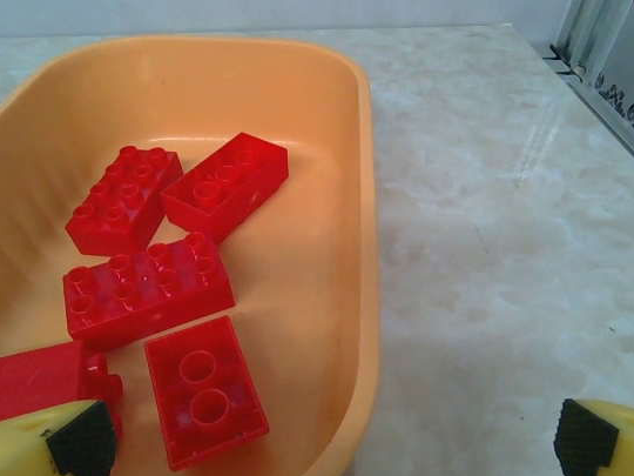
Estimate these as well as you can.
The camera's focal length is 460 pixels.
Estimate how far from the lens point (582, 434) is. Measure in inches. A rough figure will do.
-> 3 inches.
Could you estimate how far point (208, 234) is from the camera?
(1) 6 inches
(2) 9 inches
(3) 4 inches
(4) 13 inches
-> 2
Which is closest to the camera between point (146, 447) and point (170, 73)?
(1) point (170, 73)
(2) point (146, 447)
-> 2
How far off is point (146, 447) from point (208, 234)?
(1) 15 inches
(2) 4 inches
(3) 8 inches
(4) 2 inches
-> 2
